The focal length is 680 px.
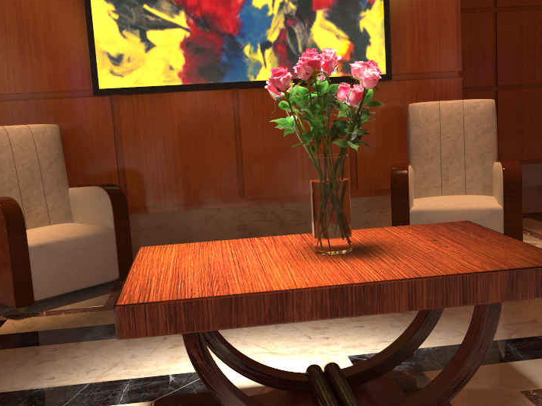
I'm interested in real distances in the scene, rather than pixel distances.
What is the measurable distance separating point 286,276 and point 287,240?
1.64 ft

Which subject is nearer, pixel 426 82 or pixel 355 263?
pixel 355 263

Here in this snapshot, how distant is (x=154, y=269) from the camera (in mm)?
1938

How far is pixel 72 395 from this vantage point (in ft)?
7.94

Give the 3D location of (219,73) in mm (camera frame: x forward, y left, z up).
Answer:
(4496, 342, 858)

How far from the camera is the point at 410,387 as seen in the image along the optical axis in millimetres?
2293

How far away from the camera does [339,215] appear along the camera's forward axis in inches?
77.1

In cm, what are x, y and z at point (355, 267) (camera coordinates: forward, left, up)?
(180, -23, -17)

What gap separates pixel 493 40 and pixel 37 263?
17.5ft

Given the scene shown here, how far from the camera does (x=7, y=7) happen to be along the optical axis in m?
4.37

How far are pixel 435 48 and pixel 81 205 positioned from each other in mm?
2607

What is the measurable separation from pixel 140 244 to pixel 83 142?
0.79 metres

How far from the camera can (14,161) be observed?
12.7ft

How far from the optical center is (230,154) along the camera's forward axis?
464 cm

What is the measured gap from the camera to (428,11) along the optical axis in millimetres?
4659

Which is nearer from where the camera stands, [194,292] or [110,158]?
[194,292]

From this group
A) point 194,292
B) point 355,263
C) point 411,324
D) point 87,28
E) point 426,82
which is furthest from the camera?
point 426,82

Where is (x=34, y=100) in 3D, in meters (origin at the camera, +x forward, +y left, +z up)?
(4.46, 1.54, 0.66)

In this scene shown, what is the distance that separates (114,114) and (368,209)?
1.87 meters

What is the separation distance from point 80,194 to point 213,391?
2.53 meters

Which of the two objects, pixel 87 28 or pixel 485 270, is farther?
pixel 87 28

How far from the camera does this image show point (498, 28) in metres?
6.95

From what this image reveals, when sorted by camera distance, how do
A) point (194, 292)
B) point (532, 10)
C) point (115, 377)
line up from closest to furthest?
point (194, 292) < point (115, 377) < point (532, 10)
